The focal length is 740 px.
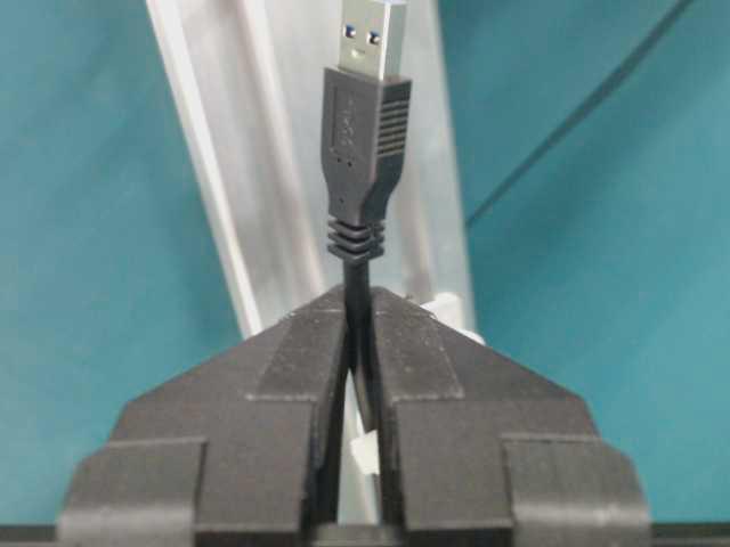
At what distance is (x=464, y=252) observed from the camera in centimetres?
21.1

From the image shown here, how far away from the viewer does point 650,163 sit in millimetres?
241

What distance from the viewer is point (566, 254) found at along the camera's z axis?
24.4 cm

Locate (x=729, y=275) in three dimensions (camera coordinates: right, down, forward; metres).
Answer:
(0.136, -0.003, 0.273)

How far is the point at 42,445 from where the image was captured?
205 mm

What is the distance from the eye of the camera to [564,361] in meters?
0.26

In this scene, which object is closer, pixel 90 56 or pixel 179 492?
pixel 179 492

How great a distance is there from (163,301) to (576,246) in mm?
133

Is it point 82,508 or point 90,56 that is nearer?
point 82,508

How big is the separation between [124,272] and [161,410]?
0.367ft

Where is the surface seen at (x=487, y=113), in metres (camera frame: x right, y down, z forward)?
(0.037, -0.049, 0.215)

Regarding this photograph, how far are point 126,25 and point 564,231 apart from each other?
0.476ft

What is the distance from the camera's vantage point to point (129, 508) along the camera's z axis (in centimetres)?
7.8

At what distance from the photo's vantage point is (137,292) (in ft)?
0.65

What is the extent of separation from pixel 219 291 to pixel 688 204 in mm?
161

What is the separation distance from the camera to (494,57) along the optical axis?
0.21 metres

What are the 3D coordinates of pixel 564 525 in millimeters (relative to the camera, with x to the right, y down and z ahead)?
(22, 26, 79)

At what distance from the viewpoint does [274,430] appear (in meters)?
0.09

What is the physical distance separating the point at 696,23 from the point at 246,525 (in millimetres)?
215

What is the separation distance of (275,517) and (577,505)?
32 mm

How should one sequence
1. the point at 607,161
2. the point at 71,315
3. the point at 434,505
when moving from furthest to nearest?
the point at 607,161, the point at 71,315, the point at 434,505

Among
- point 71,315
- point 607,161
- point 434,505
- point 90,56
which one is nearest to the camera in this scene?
point 434,505

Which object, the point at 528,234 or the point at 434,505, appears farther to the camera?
the point at 528,234
